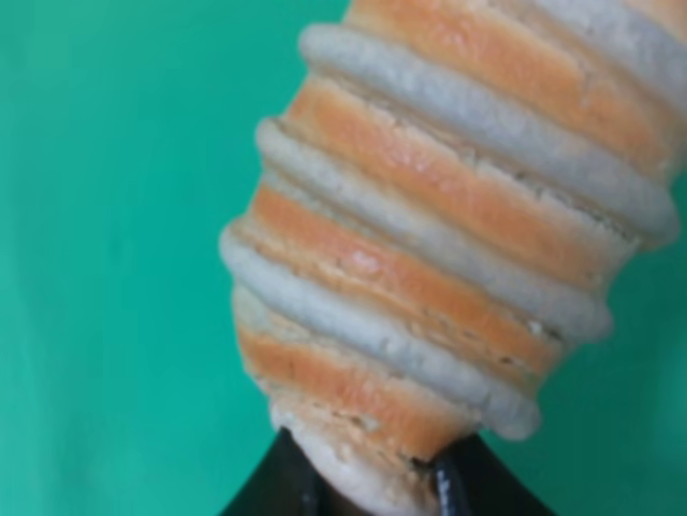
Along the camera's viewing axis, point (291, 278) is 3.3 inches out.
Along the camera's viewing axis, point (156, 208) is 8.4 inches out.
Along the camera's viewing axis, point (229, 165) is 8.3 inches out.
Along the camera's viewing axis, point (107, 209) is 8.4 inches out.
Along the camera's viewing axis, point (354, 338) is 3.2 inches out.
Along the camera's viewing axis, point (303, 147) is 3.4 inches out.
